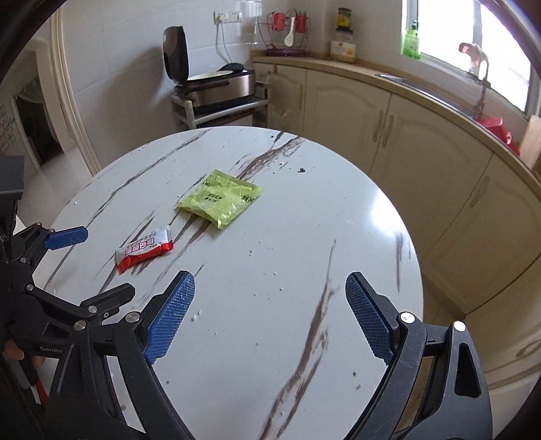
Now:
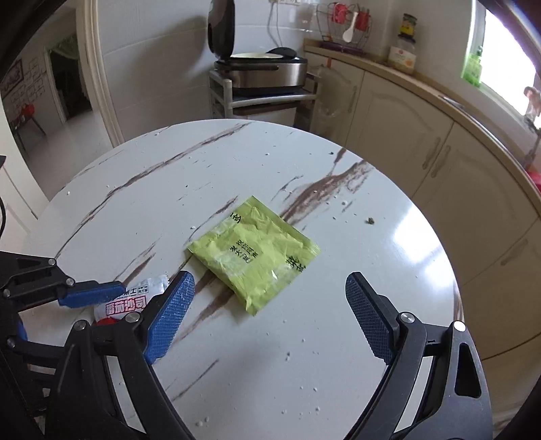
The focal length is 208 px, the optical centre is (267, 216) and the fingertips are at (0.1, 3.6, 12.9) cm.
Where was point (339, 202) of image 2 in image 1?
[277, 164]
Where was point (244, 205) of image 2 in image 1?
[211, 176]
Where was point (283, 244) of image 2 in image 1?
[238, 190]
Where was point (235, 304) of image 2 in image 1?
[211, 228]
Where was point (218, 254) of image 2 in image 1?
[197, 203]
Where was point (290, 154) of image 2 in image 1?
[241, 143]
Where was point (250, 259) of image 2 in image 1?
[217, 200]
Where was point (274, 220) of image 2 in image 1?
[231, 180]
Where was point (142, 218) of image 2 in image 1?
[142, 200]
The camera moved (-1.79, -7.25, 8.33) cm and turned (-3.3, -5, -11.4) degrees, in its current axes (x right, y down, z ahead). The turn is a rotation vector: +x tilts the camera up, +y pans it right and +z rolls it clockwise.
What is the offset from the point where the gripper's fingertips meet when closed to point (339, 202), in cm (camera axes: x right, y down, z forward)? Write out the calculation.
Same point in image 1: (277, 164)
Lens distortion: small
With the camera's turn undone = (277, 164) rotated by (3.3, 5, 11.4) degrees = (307, 155)
Parallax in y = 155 - 202 = -47 px
Pixels from centre = 155 - 216 = -61 px
Depth = (focal length * move down - pixels from centre * move ahead) / parallax = (208 * (-7.25) - (-61) * 8.33) / (-47) = (-1508 - (-508.13)) / (-47) = -999.87 / (-47) = 21.3 cm
Right of the camera: about 7.6 cm
Down from the camera: about -1.5 cm
From the fingertips = (right, down, depth) - fingertips = (7.6, -1.5, 21.3) - (0.1, 3.6, 12.9) = (7.5, -5.1, 8.4) cm
Would closing now pinch that exact spot? no
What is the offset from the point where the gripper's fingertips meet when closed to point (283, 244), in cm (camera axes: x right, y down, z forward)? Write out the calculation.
Same point in image 1: (238, 190)
Lens distortion: small
With the camera's turn undone = (238, 190) rotated by (3.3, 5, 11.4) degrees = (263, 175)
Parallax in y = 175 - 244 = -69 px
Pixels from centre = 175 - 216 = -41 px
Depth = (focal length * move down - pixels from centre * move ahead) / parallax = (208 * (-7.25) - (-41) * 8.33) / (-69) = (-1508 - (-341.53)) / (-69) = -1166.47 / (-69) = 16.9 cm
Right of the camera = (x - centre x) * depth / focal length = (283 - 267) * 16.9 / 208 = 1.3 cm
Down from the camera = (y - centre y) * depth / focal length = (244 - 216) * 16.9 / 208 = 2.3 cm
From the fingertips = (right, down, depth) - fingertips = (1.3, 2.3, 16.9) - (0.1, 3.6, 12.9) = (1.2, -1.3, 4.0) cm
Would closing now pinch that exact spot? no
